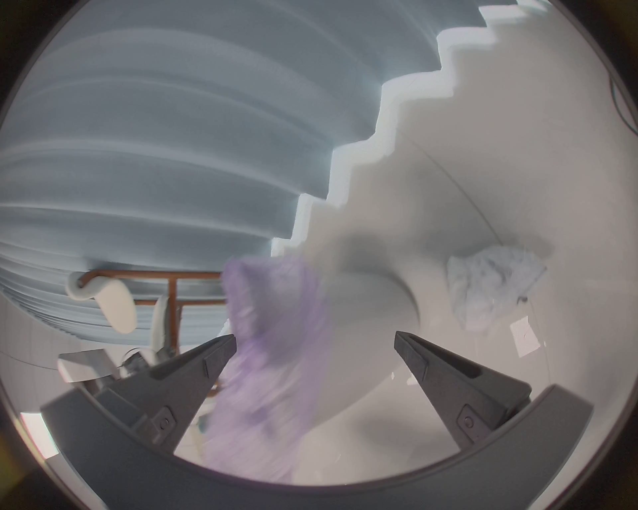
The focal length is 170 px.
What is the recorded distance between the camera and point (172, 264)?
44.4 centimetres

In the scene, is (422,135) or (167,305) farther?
(167,305)

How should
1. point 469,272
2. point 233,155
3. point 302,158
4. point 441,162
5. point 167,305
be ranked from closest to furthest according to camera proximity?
point 469,272
point 441,162
point 233,155
point 302,158
point 167,305

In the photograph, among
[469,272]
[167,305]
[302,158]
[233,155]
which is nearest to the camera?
[469,272]

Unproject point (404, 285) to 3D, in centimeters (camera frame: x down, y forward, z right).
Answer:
(5.1, 27.2, 14.5)

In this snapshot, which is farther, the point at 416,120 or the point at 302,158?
the point at 302,158

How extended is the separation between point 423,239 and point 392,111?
0.280 meters

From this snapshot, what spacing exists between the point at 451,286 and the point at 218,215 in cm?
49.2

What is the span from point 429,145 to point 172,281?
778 mm

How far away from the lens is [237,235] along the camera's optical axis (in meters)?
0.573

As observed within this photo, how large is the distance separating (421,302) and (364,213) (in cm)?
20.5

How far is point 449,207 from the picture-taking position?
0.701ft

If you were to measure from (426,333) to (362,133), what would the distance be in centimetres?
38.7

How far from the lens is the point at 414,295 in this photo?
0.255m

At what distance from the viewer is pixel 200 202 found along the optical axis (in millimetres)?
364

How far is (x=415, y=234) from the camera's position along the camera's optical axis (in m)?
0.261

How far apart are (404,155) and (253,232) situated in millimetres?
424

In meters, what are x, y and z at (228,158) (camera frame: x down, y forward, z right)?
(-0.169, 0.257, -0.159)

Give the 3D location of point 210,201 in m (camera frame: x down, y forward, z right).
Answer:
(-0.135, 0.378, -0.270)

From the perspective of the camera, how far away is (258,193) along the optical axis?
44.5cm

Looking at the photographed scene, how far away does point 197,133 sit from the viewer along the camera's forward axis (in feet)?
0.712

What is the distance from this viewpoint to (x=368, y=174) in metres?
0.339
